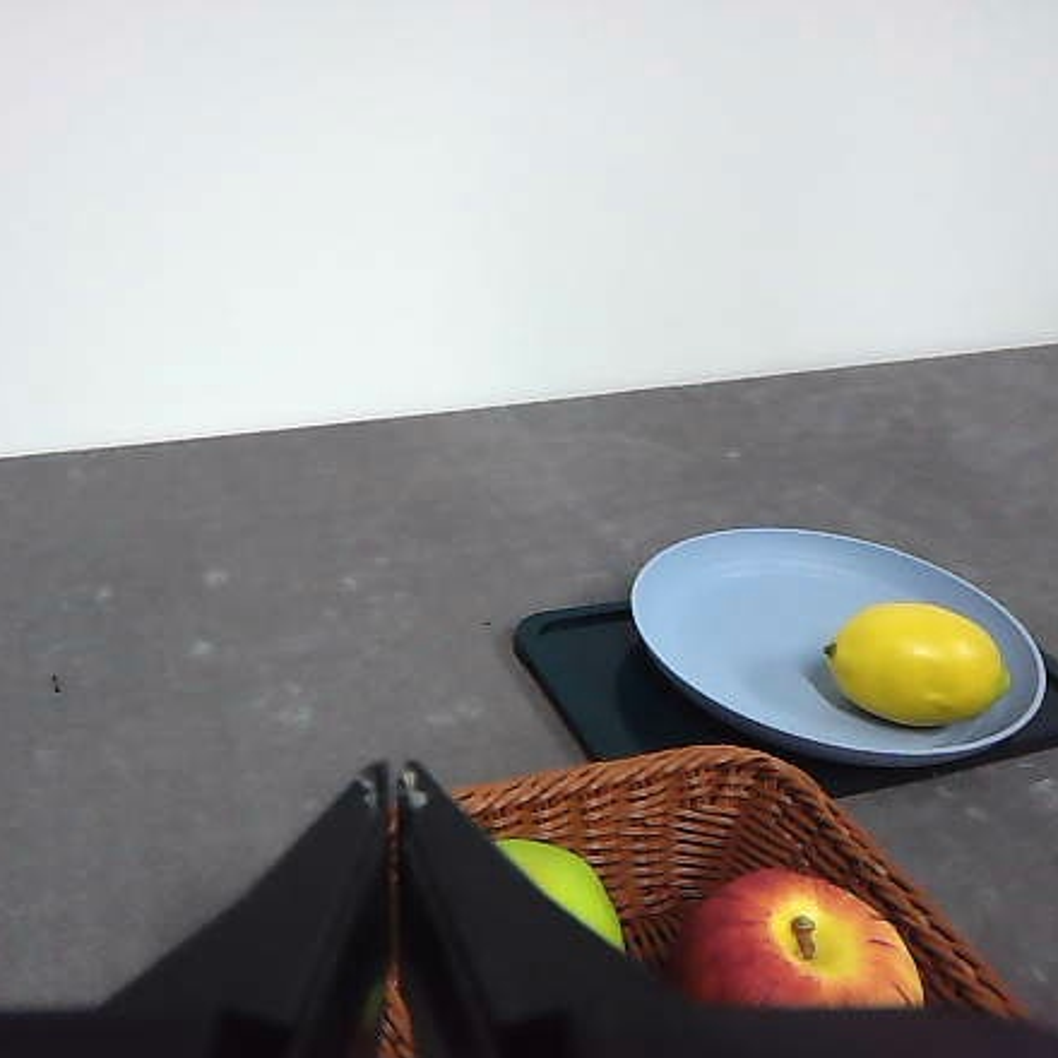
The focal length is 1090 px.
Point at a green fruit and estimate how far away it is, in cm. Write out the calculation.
Pixel: (554, 866)
Endpoints: (526, 839), (622, 934)
Apparent span = sqrt((622 - 526)^2 + (934 - 839)^2) = 135 px
Actual span ≈ 4.4 cm
Depth = focal length * actual span / apparent span = 1090 * 4.4 / 135 = 35.5 cm
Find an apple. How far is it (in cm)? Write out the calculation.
Pixel: (777, 936)
Endpoints: (679, 937), (900, 937)
Apparent span = 900 - 679 = 221 px
Actual span ≈ 6.8 cm
Depth = focal length * actual span / apparent span = 1090 * 6.8 / 221 = 33.5 cm
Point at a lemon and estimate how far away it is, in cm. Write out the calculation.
Pixel: (912, 662)
Endpoints: (917, 604), (917, 724)
Apparent span = 724 - 604 = 120 px
Actual span ≈ 5.8 cm
Depth = focal length * actual span / apparent span = 1090 * 5.8 / 120 = 52.7 cm
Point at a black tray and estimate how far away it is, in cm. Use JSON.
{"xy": [619, 703], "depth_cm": 56.3}
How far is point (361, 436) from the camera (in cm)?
84.0
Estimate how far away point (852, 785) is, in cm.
51.6
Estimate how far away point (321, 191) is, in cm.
76.8
